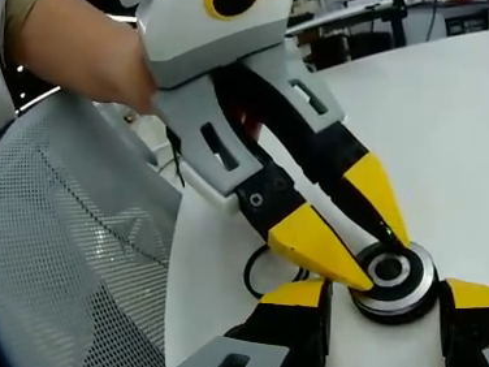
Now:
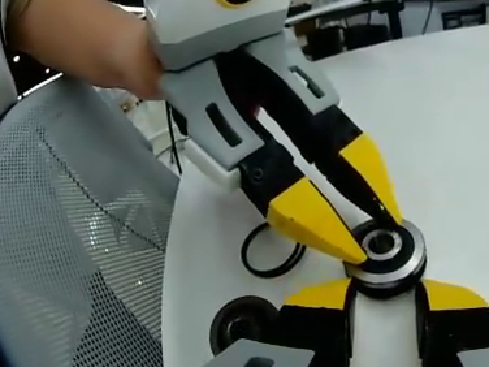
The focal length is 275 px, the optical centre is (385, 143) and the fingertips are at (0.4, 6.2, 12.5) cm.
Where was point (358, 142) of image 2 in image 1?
[363, 162]
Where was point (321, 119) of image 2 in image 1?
[324, 137]
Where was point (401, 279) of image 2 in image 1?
[410, 306]
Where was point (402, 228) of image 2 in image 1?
[410, 251]
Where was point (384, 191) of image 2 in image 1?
[391, 215]
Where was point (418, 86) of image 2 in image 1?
[423, 96]
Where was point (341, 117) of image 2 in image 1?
[345, 135]
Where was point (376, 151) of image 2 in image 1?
[382, 171]
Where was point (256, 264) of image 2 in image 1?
[259, 288]
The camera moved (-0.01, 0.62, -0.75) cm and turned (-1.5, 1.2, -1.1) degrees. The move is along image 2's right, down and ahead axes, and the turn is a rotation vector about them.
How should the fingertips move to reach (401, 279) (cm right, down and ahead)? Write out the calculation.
Match in image 1: (410, 306)
Lens distortion: too large to triangulate
Estimated depth ≈ 11.4 cm
Right of the camera ≈ 0.7 cm
Down from the camera ≈ 6.2 cm
From the fingertips = (right, down, depth) − fingertips = (0.7, 6.2, 11.4) − (0.4, 6.2, 12.5) = (0.3, 0.0, -1.1) cm
Would the fingertips close on that exact spot? yes
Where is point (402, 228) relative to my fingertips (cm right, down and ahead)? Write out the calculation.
Match in image 1: (410, 251)
Lens distortion: too large to triangulate
Estimated depth ≈ 13.2 cm
Right of the camera = (x − centre x) × depth ÷ focal length = (402 − 385) × 13.2 ÷ 275 = 0.8 cm
Down from the camera = (y − centre y) × depth ÷ focal length = (228 − 143) × 13.2 ÷ 275 = 4.1 cm
From the fingertips = (right, down, depth) − fingertips = (0.8, 4.1, 13.2) − (0.4, 6.2, 12.5) = (0.4, -2.1, 0.7) cm
Would the fingertips close on that exact spot? no
